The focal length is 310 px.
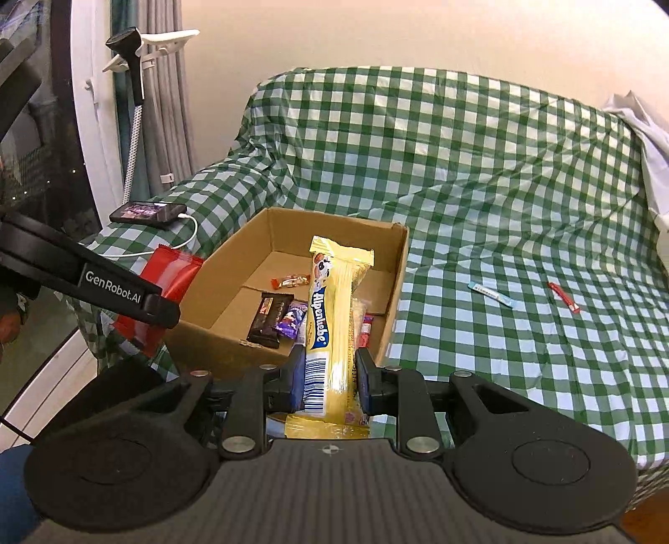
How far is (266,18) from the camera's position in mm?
740

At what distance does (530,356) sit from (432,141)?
0.56 meters

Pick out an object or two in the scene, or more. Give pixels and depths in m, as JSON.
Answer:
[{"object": "yellow Alpenliebe packet", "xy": [335, 318], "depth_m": 0.138}]

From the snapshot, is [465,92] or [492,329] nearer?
[492,329]

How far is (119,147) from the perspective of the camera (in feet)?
2.72

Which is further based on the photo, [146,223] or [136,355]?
[146,223]

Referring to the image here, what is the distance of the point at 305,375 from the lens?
121 mm

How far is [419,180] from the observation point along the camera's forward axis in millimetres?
743

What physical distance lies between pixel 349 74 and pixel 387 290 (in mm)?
586

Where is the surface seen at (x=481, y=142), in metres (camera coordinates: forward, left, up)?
(0.672, -0.378, 0.346)

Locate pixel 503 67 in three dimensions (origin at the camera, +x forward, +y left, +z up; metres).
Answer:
(0.638, -0.490, 0.603)

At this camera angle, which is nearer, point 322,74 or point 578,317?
point 578,317

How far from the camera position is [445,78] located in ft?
2.12

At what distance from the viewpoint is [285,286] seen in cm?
54.4

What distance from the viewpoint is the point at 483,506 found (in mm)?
37

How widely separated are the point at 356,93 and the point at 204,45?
656mm

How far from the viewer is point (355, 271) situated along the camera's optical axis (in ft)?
0.53

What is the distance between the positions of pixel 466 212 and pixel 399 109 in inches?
12.30
